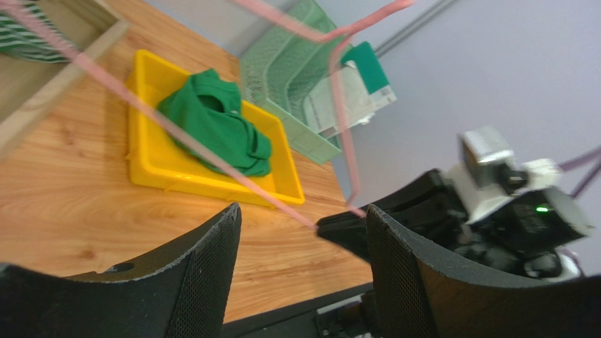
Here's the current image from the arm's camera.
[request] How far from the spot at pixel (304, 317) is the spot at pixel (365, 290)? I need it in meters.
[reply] 0.289 m.
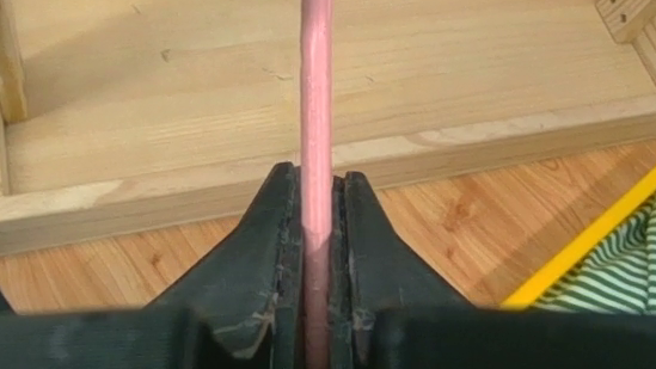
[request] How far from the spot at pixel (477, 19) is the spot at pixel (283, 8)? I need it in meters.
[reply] 0.174 m.
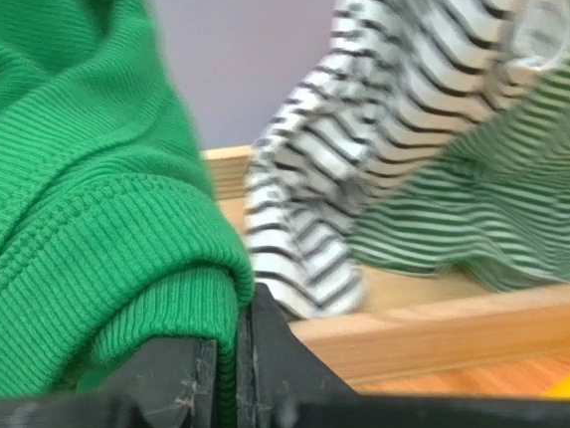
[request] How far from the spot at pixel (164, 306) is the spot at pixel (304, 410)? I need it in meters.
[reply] 0.080 m.
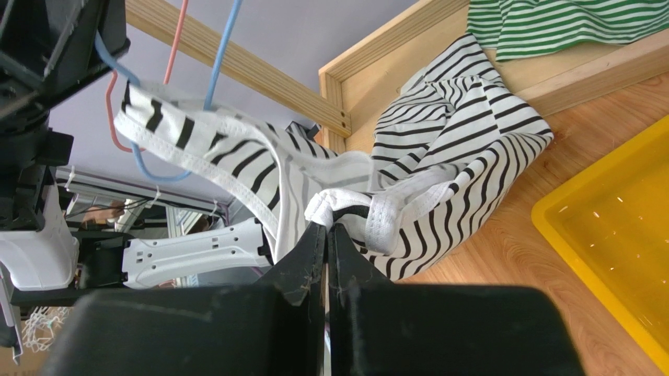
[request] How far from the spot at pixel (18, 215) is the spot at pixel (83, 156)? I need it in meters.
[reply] 0.440 m.
